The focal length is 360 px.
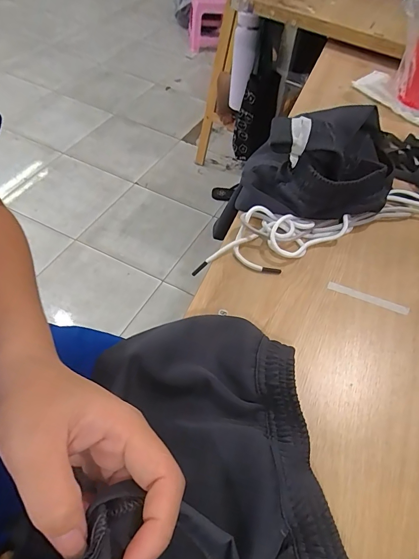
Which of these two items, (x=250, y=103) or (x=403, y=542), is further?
(x=250, y=103)

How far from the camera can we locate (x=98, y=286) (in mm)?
1377

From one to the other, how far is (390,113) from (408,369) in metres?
0.531

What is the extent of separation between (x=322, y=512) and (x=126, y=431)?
18.3 centimetres

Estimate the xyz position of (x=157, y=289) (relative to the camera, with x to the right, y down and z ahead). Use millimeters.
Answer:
(-191, 41, 1367)

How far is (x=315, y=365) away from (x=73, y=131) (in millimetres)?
1985

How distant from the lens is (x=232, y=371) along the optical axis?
0.331 m

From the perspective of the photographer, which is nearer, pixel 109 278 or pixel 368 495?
pixel 368 495

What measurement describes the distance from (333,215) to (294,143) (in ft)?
0.345

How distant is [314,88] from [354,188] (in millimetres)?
611

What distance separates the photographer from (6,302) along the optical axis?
0.829 ft

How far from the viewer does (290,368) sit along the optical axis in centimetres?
32.1

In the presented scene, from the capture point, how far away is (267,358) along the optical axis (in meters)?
0.333

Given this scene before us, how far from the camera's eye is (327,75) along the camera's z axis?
0.887 metres

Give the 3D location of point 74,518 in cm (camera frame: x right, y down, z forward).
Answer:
(-6.1, 10.8, 15.9)

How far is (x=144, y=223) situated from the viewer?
1.596m

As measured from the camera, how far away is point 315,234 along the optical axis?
0.482 metres

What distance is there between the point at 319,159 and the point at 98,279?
3.569 ft

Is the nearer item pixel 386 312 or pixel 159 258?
pixel 386 312

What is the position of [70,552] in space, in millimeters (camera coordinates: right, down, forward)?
(-63, 125, 159)

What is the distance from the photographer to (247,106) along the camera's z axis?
3.724ft

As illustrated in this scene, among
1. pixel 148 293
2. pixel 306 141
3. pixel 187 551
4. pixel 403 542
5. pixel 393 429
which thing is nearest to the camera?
pixel 187 551

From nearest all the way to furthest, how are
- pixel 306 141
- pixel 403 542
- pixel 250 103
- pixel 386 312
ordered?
pixel 403 542
pixel 386 312
pixel 306 141
pixel 250 103
